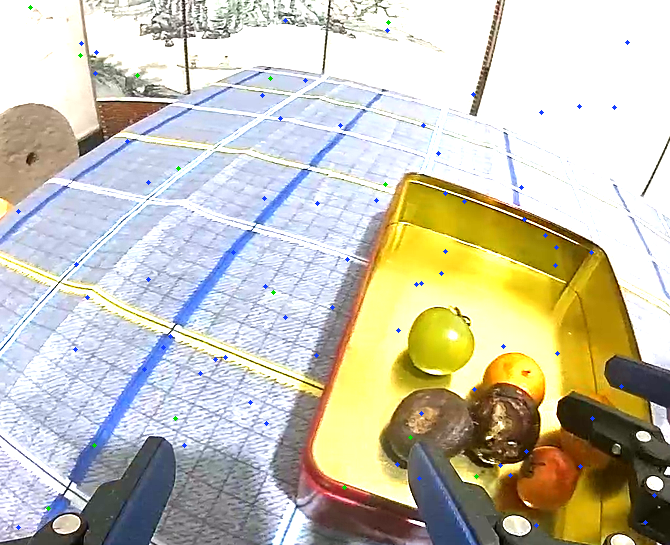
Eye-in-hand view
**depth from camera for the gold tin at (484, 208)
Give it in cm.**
29.1

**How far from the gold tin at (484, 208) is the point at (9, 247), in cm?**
38.2

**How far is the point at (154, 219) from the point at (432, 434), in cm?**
25.4

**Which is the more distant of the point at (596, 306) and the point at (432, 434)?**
point at (596, 306)

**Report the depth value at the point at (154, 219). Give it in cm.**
29.3

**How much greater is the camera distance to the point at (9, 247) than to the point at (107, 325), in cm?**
4.1

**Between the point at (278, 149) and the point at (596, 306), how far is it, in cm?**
32.7

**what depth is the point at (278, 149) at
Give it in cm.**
40.1

